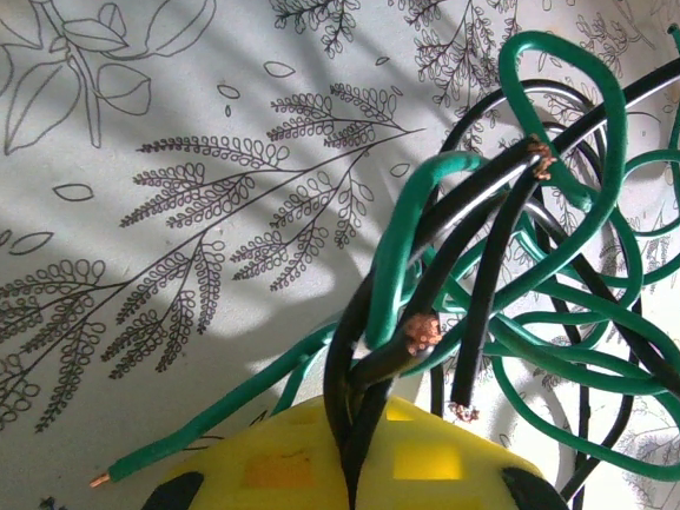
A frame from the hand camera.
Measure point 566,422 to point 169,180, straight line. I need it in cm.
13.4 centimetres
What distance separates point 390,426 from the camera, in cm?
7.7 centimetres
What's the z-distance of point 152,154 from the camera, in cm?
8.2 centimetres
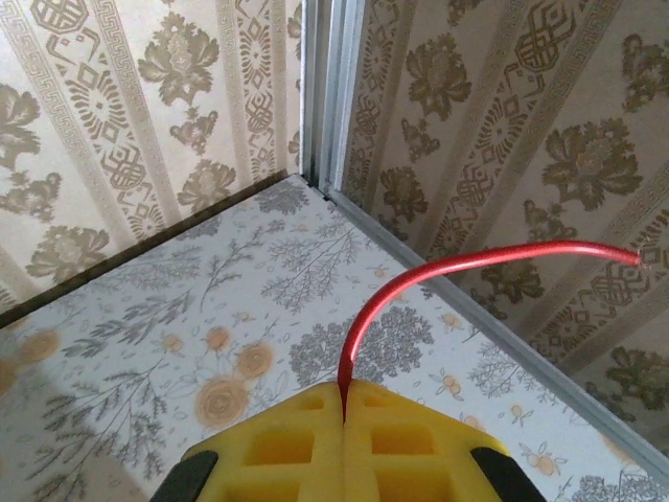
Measure point 582,268 to point 339,264, straight line. I need it in cm.
21.5 centimetres
What distance separates point 112,127 from the camera, in cm?
31.7 centimetres
What's the z-distance of point 582,268 from the camera, in cm?
33.3 centimetres
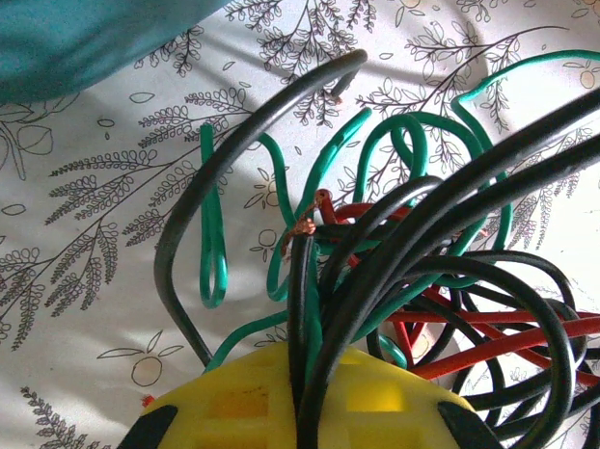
Measure point 145,269 to point 505,80, straight line. I need it in cm.
15.3 centimetres
What distance separates point 240,105 from the camera, in cm?
12.2 centimetres
What's the z-distance of point 145,269 from the camera, in cm?
10.9 centimetres
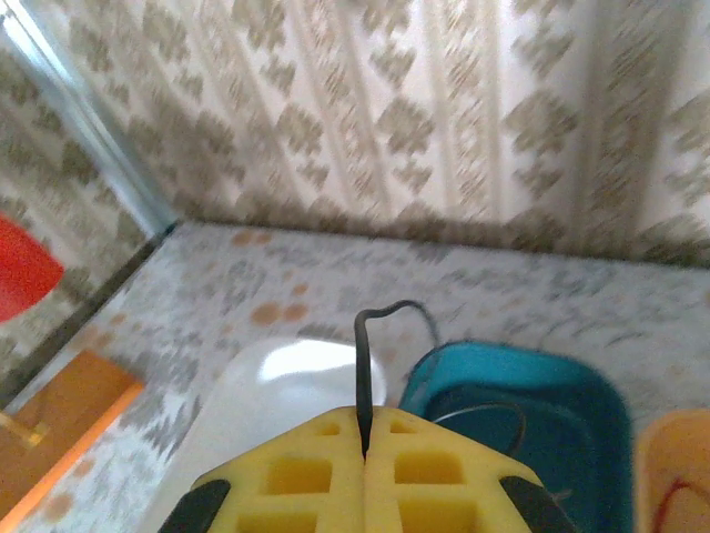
Measure point 519,18 to point 292,192, straight line. I need it in cm.
36.8 centimetres
What distance separates point 17,52 from the camera, in cm?
57.4 centimetres
What's the z-distance of point 335,483 from the camera, in cm?
6.3 centimetres
